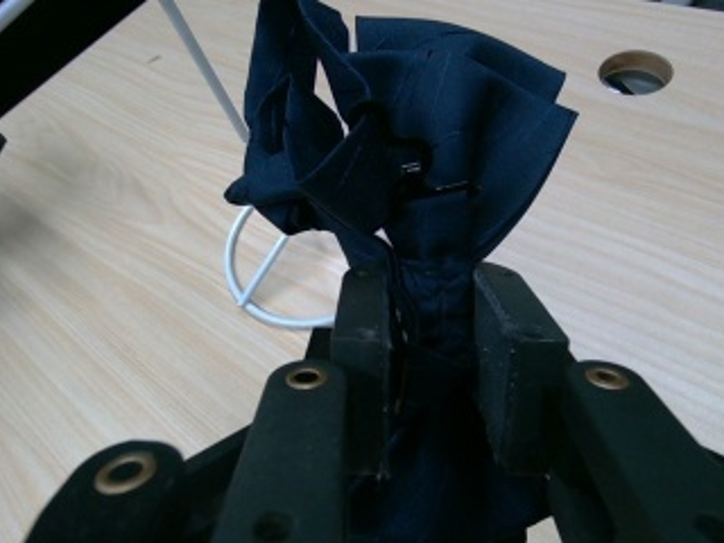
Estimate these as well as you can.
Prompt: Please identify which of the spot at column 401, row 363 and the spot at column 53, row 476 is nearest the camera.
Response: The spot at column 401, row 363.

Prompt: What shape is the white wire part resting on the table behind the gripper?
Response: It is a rounded loop with a straight bar across it.

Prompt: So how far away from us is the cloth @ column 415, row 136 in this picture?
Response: 9.3 cm.

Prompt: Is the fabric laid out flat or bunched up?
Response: Bunched up.

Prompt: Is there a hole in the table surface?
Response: Yes, there is one.

